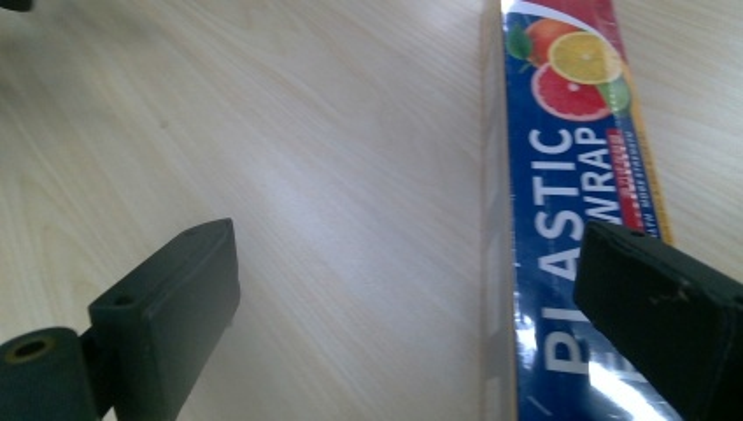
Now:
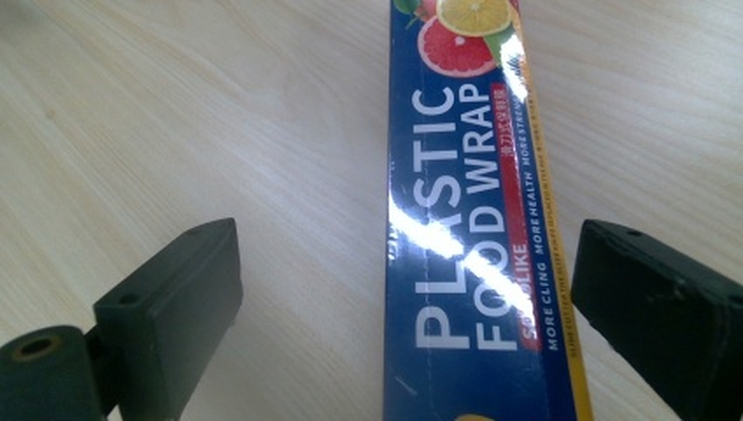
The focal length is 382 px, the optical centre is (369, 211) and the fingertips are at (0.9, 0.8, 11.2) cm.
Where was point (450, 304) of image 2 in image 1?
[577, 331]
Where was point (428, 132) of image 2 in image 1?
[547, 169]
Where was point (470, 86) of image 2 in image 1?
[586, 130]
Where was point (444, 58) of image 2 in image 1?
[559, 102]
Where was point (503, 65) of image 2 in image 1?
[617, 113]
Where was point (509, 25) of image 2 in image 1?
[619, 76]
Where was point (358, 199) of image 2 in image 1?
[449, 225]
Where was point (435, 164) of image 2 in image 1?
[556, 199]
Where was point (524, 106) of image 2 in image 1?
[640, 151]
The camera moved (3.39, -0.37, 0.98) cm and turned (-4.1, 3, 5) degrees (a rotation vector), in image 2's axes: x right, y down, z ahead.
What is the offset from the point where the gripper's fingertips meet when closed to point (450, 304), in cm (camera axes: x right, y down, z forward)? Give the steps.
Same point in image 1: (577, 331)
Lens distortion: small
With the camera's turn undone = (577, 331) rotated by (4.1, -3, -5) degrees = (556, 282)
Shift in x = 556 - 450 = 106 px
Pixels from centre = 556 - 369 = 187 px
Depth = (focal length * move right - pixels from centre * move ahead) / shift = (382 * 3.39 - 187 * 0.98) / 106 = (1294.98 - 183.26) / 106 = 1111.72 / 106 = 10.5 cm
Right of the camera = (x - centre x) * depth / focal length = (450 - 369) * 10.5 / 382 = 2.2 cm
Down from the camera = (y - centre y) * depth / focal length = (304 - 211) * 10.5 / 382 = 2.6 cm
Offset = (right, down, depth) - fingertips = (2.2, 2.6, 10.5) - (0.9, 0.8, 11.2) = (1.3, 1.8, -0.7) cm
Is that point where the fingertips would close? maybe
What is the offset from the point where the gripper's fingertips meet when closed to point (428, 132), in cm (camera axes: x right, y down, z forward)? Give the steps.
Same point in image 1: (547, 169)
Lens distortion: small
With the camera's turn undone = (547, 169) rotated by (4.1, -3, -5) degrees = (520, 128)
Shift in x = 520 - 428 = 92 px
Pixels from centre = 520 - 369 = 151 px
Depth = (focal length * move right - pixels from centre * move ahead) / shift = (382 * 3.39 - 151 * 0.98) / 92 = (1294.98 - 147.98) / 92 = 1147 / 92 = 12.5 cm
Right of the camera = (x - centre x) * depth / focal length = (428 - 369) * 12.5 / 382 = 1.9 cm
Down from the camera = (y - centre y) * depth / focal length = (132 - 211) * 12.5 / 382 = -2.6 cm
Offset = (right, down, depth) - fingertips = (1.9, -2.6, 12.5) - (0.9, 0.8, 11.2) = (1.0, -3.4, 1.3) cm
Is that point where the fingertips would close? no
